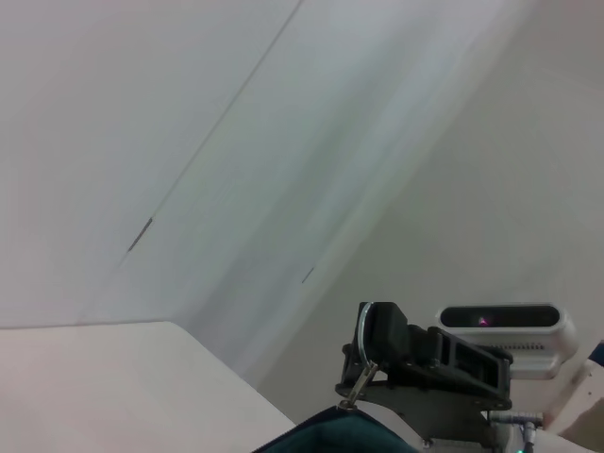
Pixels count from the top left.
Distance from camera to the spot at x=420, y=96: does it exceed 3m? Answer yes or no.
No
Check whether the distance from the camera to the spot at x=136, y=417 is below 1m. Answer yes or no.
Yes
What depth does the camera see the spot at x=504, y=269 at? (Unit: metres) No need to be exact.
1.5m
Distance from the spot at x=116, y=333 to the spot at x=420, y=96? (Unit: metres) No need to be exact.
0.8m
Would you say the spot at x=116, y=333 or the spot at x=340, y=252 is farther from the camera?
The spot at x=340, y=252
